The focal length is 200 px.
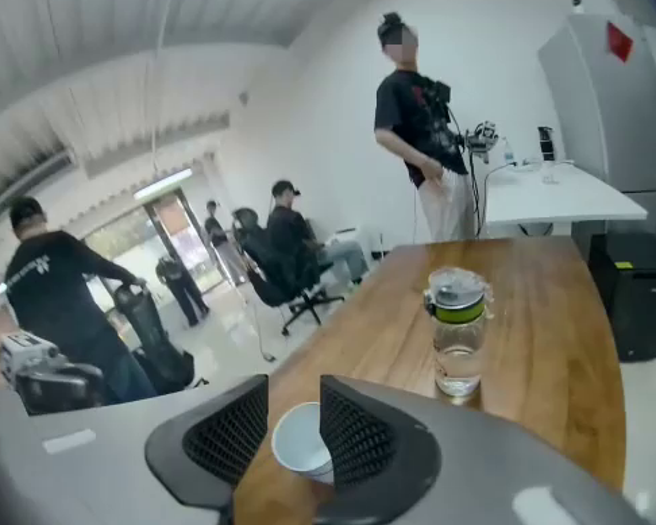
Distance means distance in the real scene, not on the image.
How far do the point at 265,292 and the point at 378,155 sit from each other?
64.80 inches

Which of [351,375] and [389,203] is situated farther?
[389,203]

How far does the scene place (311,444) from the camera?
8.91 inches

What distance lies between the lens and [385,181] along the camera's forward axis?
1981 mm

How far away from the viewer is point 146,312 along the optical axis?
0.926m

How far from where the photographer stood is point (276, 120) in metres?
2.367

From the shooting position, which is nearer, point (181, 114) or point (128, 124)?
point (128, 124)

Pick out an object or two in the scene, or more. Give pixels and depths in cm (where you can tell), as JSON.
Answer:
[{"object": "cup", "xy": [300, 444]}, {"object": "bottle", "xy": [455, 335], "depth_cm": 20.7}]

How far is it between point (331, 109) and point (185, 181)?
3844 millimetres

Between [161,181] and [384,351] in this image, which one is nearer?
[384,351]

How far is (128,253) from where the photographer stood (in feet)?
10.367

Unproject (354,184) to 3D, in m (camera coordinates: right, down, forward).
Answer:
(0.301, -0.858, 2.202)

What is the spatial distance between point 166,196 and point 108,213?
1352 mm

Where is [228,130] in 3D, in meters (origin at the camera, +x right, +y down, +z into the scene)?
(-1.647, -2.376, 2.985)

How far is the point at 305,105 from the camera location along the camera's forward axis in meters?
2.017

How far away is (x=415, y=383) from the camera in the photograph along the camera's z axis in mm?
286

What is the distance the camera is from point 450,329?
207 mm

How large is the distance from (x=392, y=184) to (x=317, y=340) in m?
1.875
